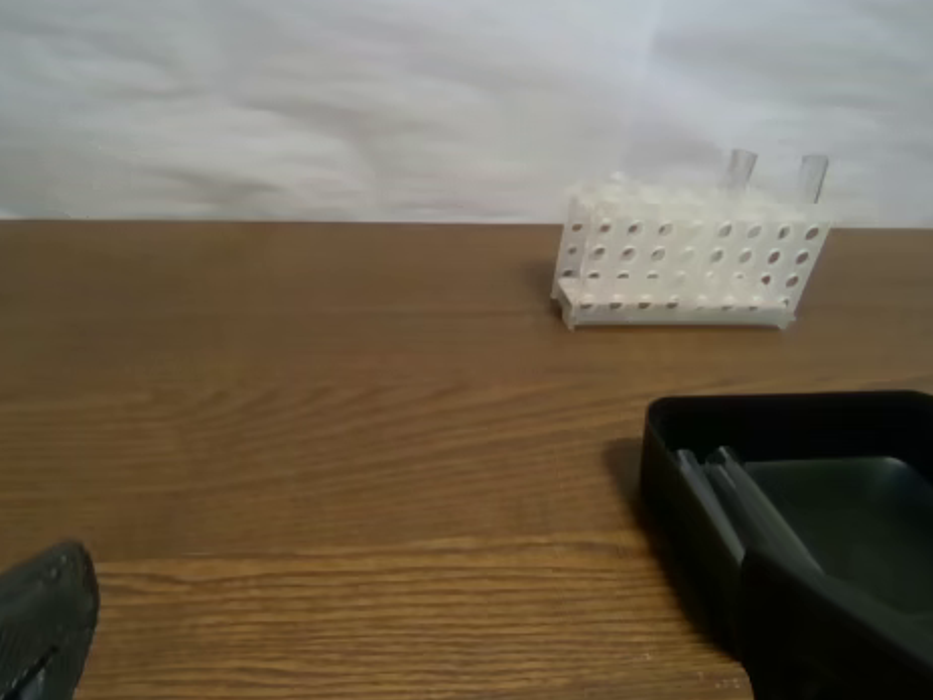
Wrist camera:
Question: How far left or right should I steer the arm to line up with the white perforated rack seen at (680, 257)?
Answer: right 0.180m

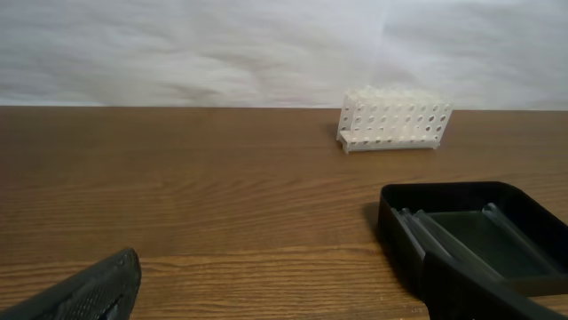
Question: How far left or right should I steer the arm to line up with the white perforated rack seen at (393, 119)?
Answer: right 0.173m

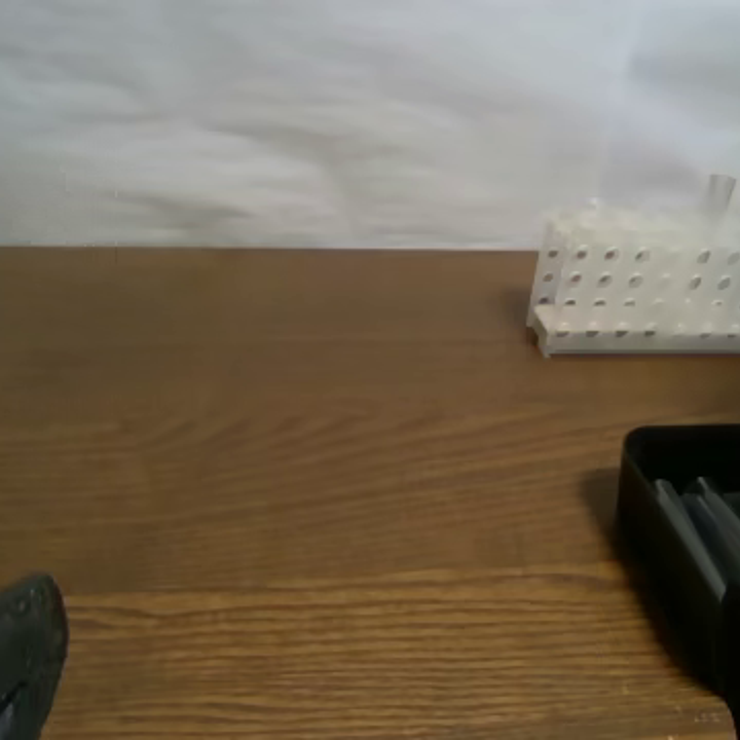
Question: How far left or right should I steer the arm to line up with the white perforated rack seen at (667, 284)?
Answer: right 0.184m

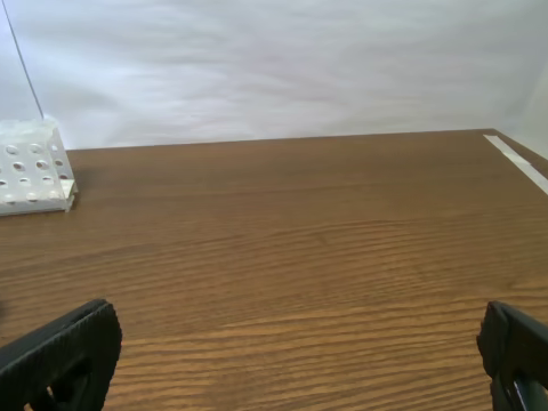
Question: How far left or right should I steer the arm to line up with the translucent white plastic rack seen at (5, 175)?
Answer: left 0.323m

